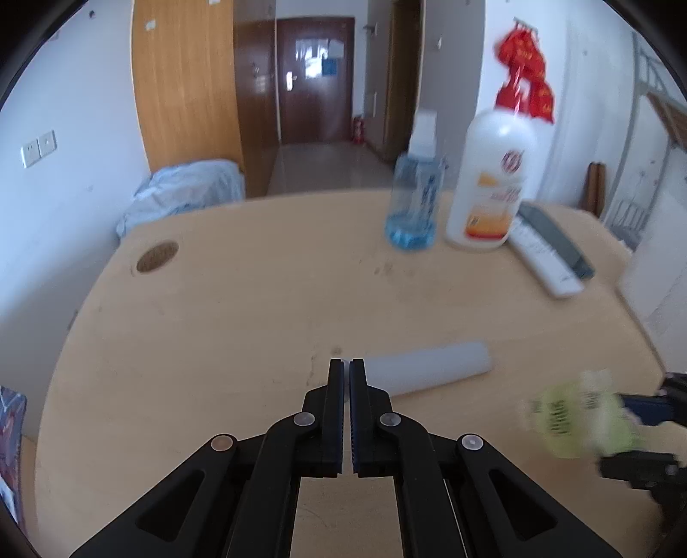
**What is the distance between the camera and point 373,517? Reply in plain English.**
9.7 cm or so.

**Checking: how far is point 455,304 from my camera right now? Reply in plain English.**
19.7 cm.

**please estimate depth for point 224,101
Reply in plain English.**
It's roughly 94.4 cm from the lens.

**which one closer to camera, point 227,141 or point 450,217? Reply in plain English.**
Point 450,217 is nearer the lens.

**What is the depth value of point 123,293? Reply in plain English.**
The depth is 20.1 cm.

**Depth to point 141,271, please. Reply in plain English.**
Roughly 22.3 cm.

